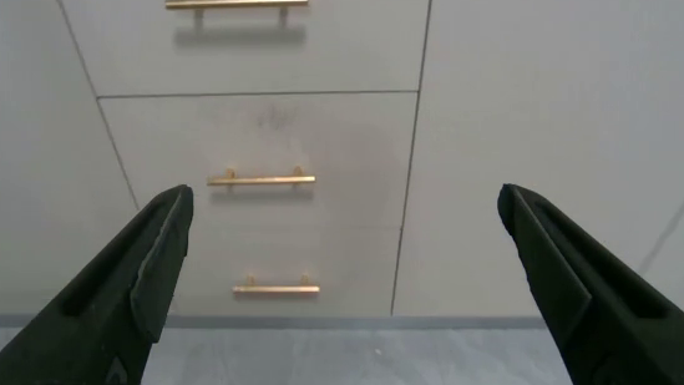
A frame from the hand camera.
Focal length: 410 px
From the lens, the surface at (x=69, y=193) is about 23.6 in away.
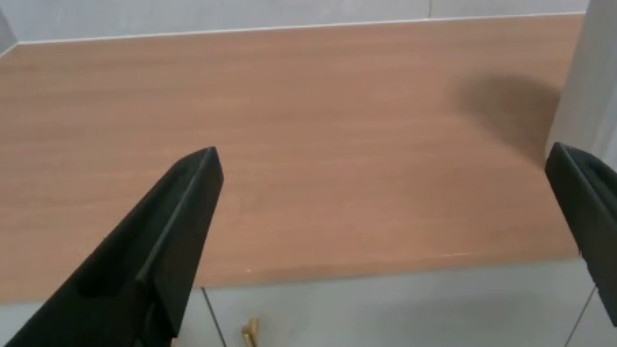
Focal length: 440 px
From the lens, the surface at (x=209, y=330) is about 17.2 in away.
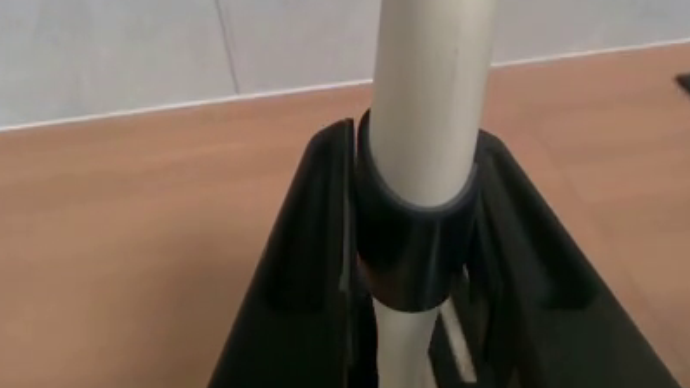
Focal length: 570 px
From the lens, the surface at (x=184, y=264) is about 18.6 in away.
